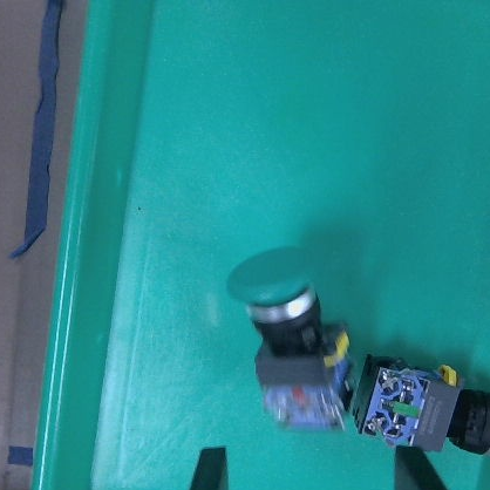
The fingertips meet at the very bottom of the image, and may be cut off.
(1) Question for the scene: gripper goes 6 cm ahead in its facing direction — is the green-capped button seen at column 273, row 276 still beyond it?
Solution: yes
